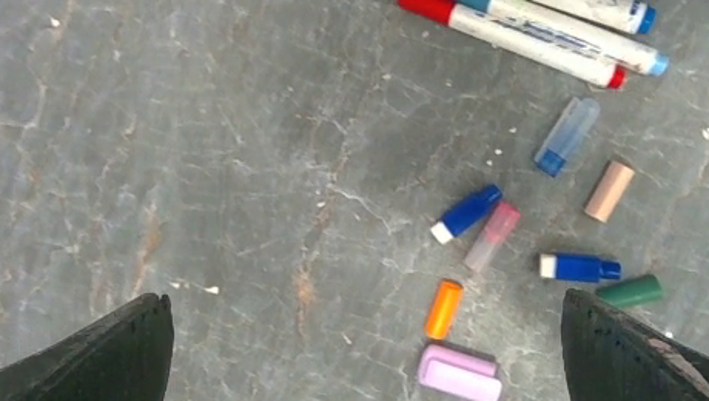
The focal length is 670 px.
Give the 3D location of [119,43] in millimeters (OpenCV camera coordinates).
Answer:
(-137, -91, 396)

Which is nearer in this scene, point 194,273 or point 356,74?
point 356,74

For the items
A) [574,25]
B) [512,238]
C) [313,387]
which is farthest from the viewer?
[313,387]

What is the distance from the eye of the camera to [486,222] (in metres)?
0.358

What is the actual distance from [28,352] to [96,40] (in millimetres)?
204

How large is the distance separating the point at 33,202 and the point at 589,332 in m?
0.383

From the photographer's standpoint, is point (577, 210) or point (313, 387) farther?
point (313, 387)

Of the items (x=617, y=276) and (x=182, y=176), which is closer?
(x=617, y=276)

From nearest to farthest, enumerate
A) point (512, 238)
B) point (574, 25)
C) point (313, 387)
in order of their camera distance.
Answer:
point (574, 25) → point (512, 238) → point (313, 387)

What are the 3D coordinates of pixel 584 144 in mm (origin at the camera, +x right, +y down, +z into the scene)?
(120, -29, 344)

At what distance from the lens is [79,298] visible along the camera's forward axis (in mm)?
420

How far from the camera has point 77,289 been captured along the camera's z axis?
1.375 ft

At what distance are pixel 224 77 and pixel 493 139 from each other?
15.6 centimetres

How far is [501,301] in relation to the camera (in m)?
0.361

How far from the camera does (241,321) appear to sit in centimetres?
39.7

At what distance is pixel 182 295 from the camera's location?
404 millimetres

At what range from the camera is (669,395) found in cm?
9.2

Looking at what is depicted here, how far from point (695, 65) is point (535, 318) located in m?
0.153

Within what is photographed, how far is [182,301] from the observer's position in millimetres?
404

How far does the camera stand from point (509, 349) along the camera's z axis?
36.3 cm

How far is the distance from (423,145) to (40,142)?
0.774 ft

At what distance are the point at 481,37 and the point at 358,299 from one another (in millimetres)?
158

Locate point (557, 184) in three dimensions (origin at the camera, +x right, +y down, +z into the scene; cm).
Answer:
(10.7, -0.8, 34.9)
